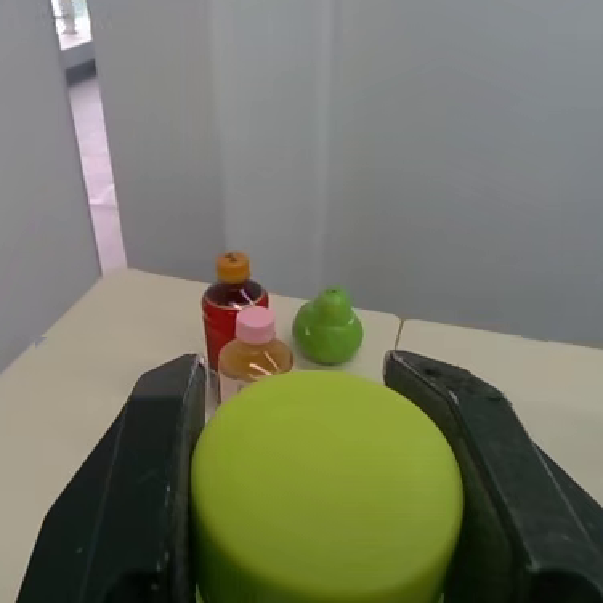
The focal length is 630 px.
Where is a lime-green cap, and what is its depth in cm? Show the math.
Pixel: (326, 518)
Edges: (196, 533), (459, 533)
Apparent size = 459 - 196 = 263 px
True size ≈ 2.8 cm
Depth = focal length × true size / apparent size = 630 × 2.8 / 263 = 6.7 cm
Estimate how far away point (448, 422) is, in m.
0.076
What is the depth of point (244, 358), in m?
0.495
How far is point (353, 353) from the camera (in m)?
0.615
